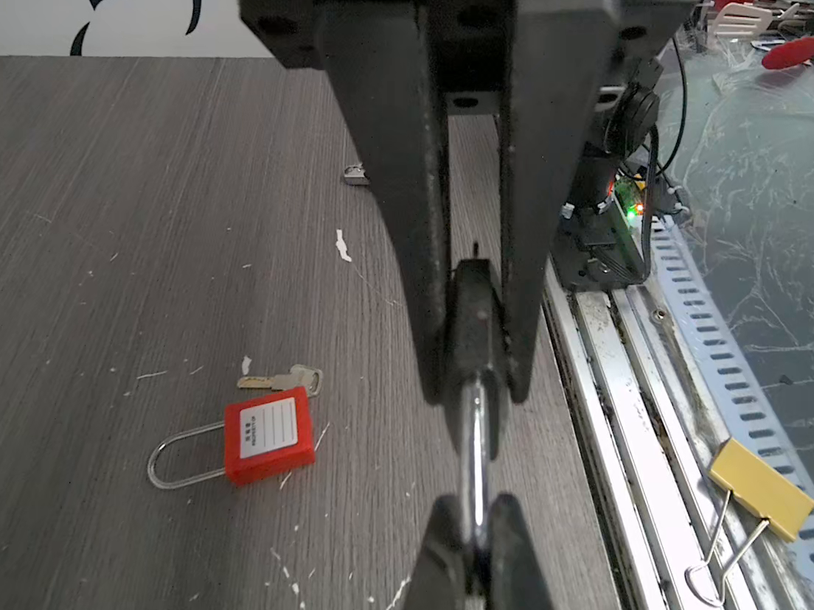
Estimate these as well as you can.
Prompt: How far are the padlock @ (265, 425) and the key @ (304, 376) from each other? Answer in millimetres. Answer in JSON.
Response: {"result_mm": 46}

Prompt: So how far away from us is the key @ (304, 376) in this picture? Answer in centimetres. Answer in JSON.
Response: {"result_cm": 33}

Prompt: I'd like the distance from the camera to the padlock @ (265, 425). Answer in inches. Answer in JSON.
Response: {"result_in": 11}

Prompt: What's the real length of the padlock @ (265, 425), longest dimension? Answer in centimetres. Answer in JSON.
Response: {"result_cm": 10}

